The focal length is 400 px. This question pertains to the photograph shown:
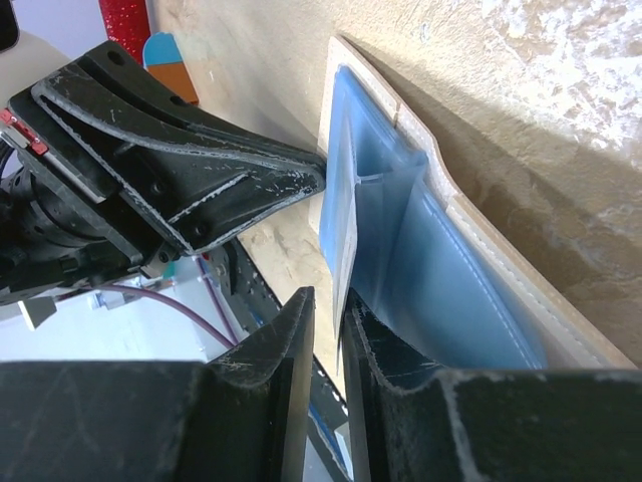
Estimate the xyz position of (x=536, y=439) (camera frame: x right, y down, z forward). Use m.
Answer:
(0.016, 0.015, 0.030)

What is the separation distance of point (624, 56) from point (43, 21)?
62.4 cm

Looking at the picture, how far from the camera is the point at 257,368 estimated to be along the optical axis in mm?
74

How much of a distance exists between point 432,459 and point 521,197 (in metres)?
0.097

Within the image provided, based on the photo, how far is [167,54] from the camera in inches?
13.17

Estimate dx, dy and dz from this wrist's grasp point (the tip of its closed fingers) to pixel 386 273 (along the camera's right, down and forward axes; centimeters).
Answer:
(2.4, -0.8, 0.4)

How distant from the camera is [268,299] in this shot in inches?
13.69

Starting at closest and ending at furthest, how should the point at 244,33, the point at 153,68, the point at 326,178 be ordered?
the point at 326,178
the point at 244,33
the point at 153,68

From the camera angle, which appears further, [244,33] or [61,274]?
[61,274]

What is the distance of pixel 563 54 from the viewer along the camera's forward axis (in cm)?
9.1

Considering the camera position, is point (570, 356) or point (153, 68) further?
point (153, 68)

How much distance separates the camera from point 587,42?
86 millimetres

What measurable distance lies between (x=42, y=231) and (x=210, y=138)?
0.384 feet

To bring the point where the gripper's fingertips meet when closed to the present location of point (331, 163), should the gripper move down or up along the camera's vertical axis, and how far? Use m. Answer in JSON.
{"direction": "up", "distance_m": 0.054}

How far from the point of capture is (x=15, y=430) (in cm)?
3.0

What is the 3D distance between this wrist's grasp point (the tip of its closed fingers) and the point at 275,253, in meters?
0.157

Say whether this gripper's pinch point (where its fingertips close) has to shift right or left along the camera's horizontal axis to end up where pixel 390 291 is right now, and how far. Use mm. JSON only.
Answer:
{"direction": "right", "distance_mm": 25}

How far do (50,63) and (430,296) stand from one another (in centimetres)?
19.7

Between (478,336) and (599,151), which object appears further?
(478,336)

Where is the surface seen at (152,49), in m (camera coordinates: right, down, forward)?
(-0.149, -0.167, 0.330)

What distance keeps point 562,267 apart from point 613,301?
0.014 meters

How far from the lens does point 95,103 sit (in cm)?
16.4

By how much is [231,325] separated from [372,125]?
1.397ft

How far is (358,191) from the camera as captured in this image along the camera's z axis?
13.0cm

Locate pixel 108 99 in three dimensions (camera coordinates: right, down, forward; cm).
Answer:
(-9.5, -6.4, 16.9)

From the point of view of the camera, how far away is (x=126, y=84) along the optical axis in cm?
17.7

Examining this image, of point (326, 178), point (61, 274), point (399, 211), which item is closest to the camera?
point (399, 211)
